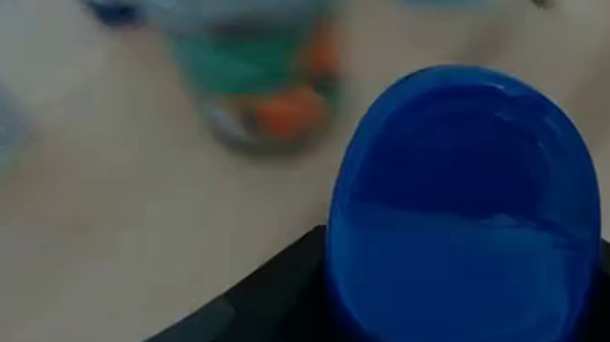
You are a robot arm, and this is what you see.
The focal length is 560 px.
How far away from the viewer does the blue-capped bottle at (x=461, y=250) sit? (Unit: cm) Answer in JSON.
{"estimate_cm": 7.7}
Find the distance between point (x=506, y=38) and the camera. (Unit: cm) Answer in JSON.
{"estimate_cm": 30.3}
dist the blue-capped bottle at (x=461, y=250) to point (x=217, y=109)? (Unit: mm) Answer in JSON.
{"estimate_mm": 142}
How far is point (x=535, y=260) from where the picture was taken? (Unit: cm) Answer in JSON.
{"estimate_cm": 7.5}
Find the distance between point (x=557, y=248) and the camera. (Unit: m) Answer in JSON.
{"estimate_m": 0.075}
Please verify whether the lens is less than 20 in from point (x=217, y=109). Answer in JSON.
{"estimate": true}
